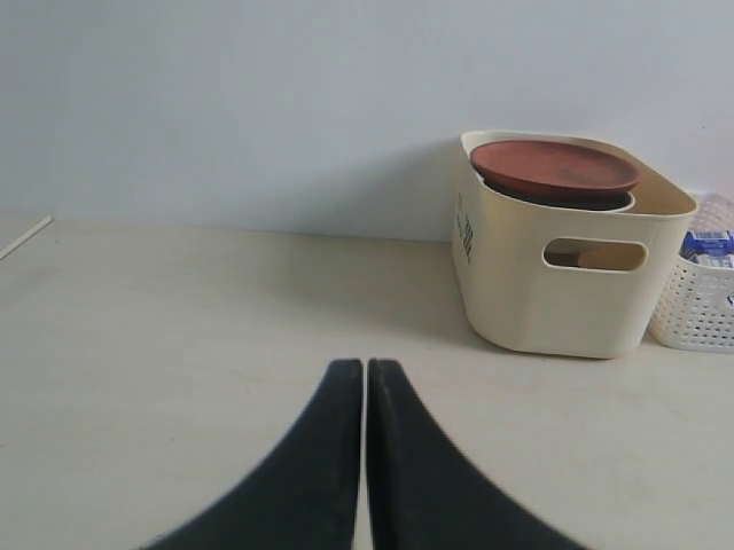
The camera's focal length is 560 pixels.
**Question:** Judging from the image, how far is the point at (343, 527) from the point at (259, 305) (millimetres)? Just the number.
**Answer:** 476

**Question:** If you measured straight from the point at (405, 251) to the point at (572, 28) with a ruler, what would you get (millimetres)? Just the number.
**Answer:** 283

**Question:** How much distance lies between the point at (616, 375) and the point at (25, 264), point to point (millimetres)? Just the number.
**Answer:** 564

